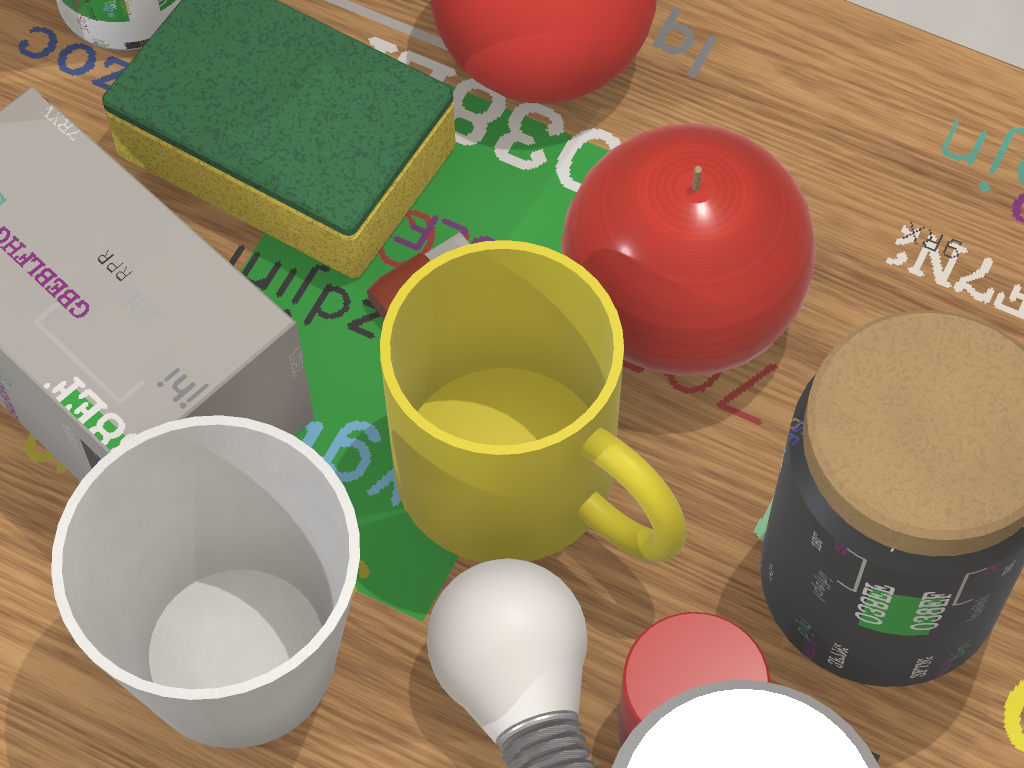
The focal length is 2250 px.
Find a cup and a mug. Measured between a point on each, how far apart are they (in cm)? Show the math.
Cup: pixel (211, 575), depth ≈ 71.7 cm
Mug: pixel (514, 382), depth ≈ 74.8 cm
Offset in the image plane ≈ 11.4 cm
Depth offset = 74.8 - 71.7 = 3.1 cm
Distance = √(offset in the image plane² + depth offset²) = √(11.4² + 3.1²) = 11.8 cm
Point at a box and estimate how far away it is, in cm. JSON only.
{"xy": [122, 304], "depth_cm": 69.0}
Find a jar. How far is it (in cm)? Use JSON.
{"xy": [900, 500], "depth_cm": 60.7}
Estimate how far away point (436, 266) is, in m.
0.68
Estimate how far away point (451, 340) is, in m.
0.72
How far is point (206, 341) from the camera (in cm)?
68.4
